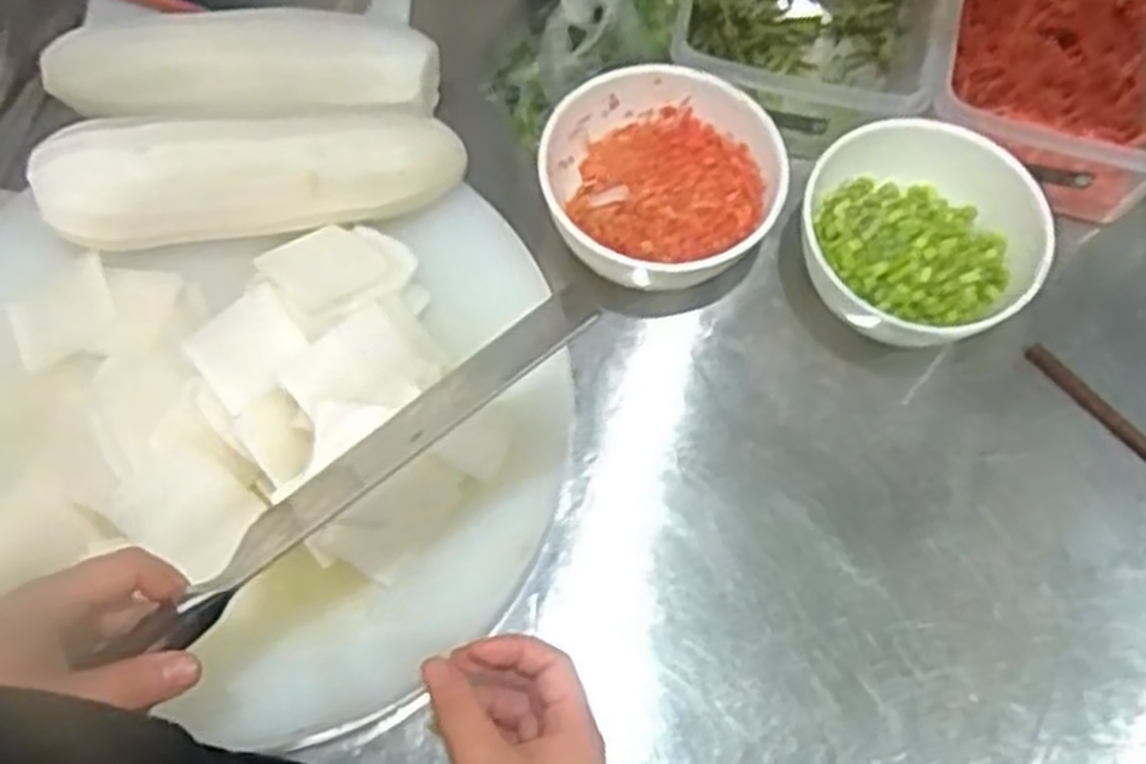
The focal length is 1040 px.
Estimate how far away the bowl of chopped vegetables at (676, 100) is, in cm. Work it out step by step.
Edges: (536, 174), (789, 174)
Real size ~ 14.9 cm
Apparent size = 789 - 536 = 253 px
Distance = focal length * real size / apparent size = 1040 * 14.9 / 253 = 61.2 cm
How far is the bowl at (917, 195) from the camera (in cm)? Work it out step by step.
Edges: (800, 234), (1055, 234)
Real size ~ 14.8 cm
Apparent size = 1055 - 800 = 255 px
Distance = focal length * real size / apparent size = 1040 * 14.8 / 255 = 60.4 cm
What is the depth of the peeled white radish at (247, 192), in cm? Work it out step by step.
Edges: (28, 189), (464, 175)
Real size ~ 24.2 cm
Apparent size = sqrt((464 - 28)**2 + (189 - 175)**2) = 436 px
Distance = focal length * real size / apparent size = 1040 * 24.2 / 436 = 57.7 cm
